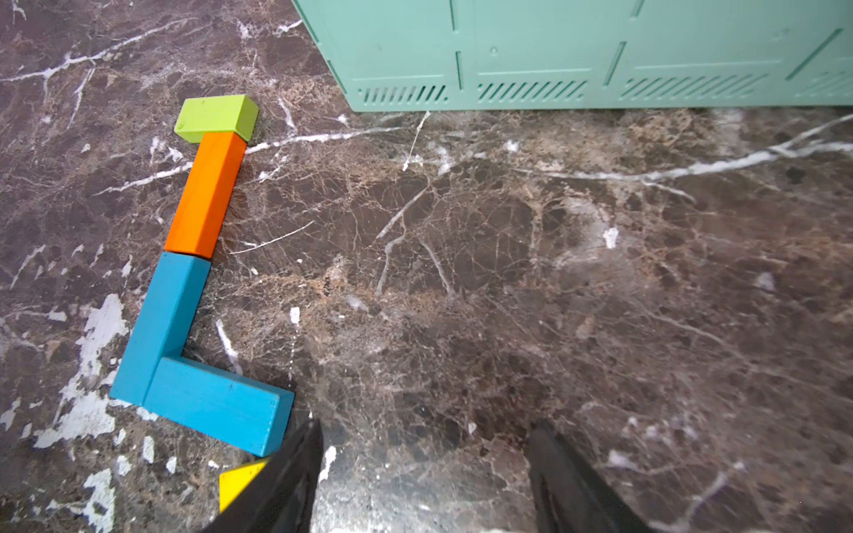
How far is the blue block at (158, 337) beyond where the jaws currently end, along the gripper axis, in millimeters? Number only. 86
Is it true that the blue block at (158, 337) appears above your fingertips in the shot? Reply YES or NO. YES.
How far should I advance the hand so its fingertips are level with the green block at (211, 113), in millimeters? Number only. 193
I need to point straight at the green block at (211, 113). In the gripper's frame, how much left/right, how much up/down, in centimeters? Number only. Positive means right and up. -16.6, 8.4
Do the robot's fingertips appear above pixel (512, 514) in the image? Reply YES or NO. YES.
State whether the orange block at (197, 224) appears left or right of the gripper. left
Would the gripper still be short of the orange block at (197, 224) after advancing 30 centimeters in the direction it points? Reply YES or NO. NO.
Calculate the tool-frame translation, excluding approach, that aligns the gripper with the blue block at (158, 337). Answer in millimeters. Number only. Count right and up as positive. -169, -34
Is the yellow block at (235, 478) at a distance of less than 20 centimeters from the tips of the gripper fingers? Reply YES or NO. YES.
